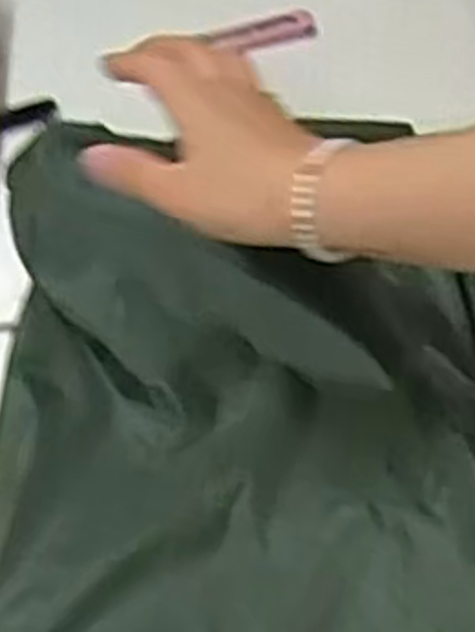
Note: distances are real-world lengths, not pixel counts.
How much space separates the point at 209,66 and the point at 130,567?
223mm

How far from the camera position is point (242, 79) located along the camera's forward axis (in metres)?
0.503

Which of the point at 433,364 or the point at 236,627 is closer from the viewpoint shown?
the point at 236,627

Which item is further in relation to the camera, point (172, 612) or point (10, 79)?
point (10, 79)

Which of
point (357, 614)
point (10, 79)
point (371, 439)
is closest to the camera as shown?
point (357, 614)

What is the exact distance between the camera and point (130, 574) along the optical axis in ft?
1.539

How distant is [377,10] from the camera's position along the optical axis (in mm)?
747

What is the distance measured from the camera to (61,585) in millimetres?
467

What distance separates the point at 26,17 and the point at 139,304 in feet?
0.993

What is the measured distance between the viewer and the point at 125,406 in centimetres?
52.6

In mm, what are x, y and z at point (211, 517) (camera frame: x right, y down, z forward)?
(-12, 88, 484)

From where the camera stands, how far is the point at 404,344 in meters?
0.550

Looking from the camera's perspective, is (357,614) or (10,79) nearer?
(357,614)

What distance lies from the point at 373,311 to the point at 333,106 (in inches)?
9.13

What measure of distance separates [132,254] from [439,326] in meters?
0.155

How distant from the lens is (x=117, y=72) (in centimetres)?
53.1

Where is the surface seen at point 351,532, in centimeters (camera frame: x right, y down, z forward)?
(4.9, 9.4, 47.8)

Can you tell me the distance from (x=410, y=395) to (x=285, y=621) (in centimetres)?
12.4

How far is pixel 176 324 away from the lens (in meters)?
0.534

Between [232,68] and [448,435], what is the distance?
191 millimetres

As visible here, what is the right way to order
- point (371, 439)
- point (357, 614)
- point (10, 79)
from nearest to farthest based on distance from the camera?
1. point (357, 614)
2. point (371, 439)
3. point (10, 79)

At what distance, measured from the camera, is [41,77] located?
0.705 m

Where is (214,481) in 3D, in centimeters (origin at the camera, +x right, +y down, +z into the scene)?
(-1.0, 7.4, 49.4)
